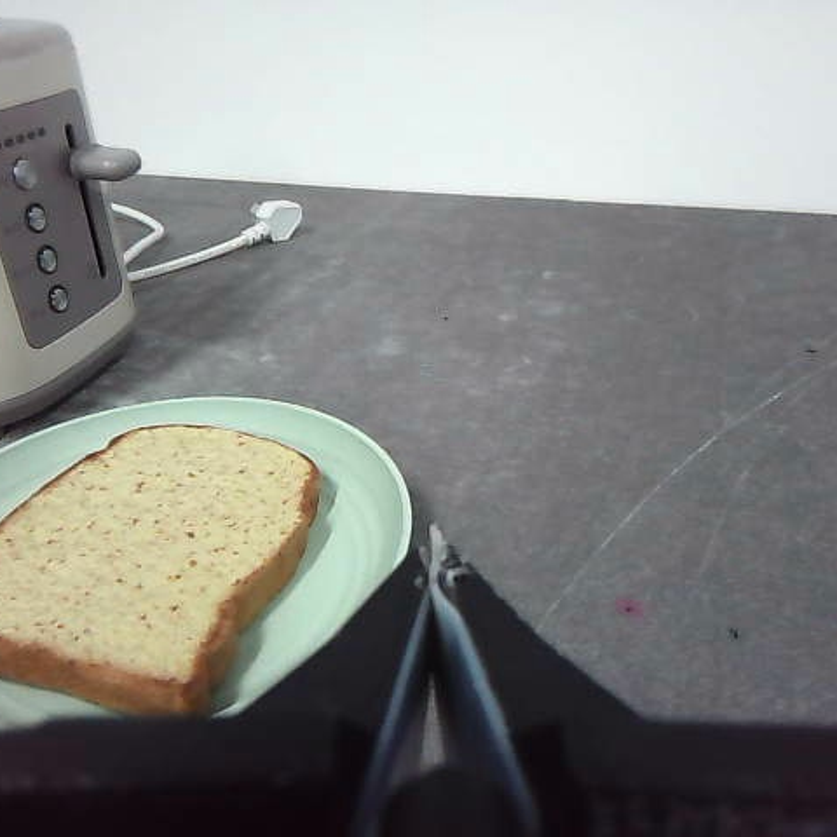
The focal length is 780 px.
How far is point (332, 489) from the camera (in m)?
0.354
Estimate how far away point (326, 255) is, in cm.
63.4
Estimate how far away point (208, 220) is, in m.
0.706
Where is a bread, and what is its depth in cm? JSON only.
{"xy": [112, 593], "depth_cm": 27.7}
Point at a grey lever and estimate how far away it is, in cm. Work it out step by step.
Location: (93, 161)
Opposite edges: (70, 160), (139, 164)
Span in the image = √((139 - 70)² + (164 - 160)²) = 69 px
Real span ≈ 3.3 cm
Distance from the camera = focal length × real span / span in the image = 780 × 3.3 / 69 = 37.3 cm
